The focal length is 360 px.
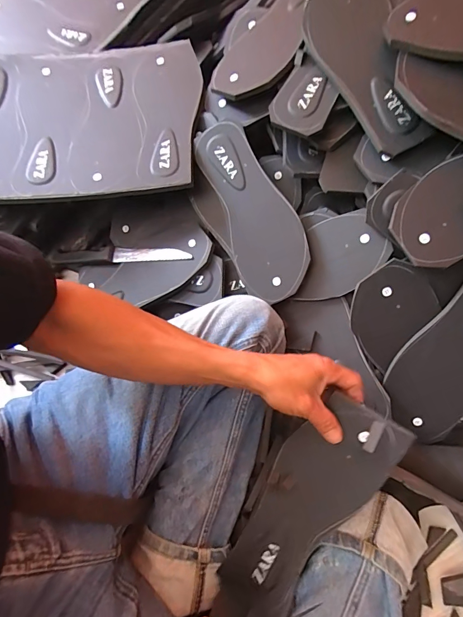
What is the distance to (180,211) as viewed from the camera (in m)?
0.567

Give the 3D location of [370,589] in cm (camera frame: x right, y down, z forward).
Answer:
(14.5, 29.4, 34.3)

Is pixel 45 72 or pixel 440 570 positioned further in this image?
pixel 45 72

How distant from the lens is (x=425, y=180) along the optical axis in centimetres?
39.8

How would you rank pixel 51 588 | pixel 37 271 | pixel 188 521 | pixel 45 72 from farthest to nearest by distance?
pixel 45 72, pixel 188 521, pixel 51 588, pixel 37 271

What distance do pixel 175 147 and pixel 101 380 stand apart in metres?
0.320

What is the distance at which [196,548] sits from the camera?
15.85 inches

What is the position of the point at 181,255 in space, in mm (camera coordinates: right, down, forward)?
(-70, -74, 526)

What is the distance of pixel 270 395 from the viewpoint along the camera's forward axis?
34.2cm

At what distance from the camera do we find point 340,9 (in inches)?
17.91

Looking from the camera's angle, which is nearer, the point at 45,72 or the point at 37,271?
the point at 37,271

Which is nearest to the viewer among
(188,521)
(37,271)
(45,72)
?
(37,271)

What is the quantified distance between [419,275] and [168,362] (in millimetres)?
303

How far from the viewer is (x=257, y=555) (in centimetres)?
37.7

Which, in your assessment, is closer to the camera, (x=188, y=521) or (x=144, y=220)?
(x=188, y=521)

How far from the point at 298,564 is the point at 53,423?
12.20 inches

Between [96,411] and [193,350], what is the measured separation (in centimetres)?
15.1

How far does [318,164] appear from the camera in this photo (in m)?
0.498

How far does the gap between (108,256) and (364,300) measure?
39.0cm

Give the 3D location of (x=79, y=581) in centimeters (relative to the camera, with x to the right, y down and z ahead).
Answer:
(-14.7, 26.6, 34.0)

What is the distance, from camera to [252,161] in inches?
19.09

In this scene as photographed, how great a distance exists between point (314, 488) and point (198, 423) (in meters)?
0.153

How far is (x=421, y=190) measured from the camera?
39.7 cm
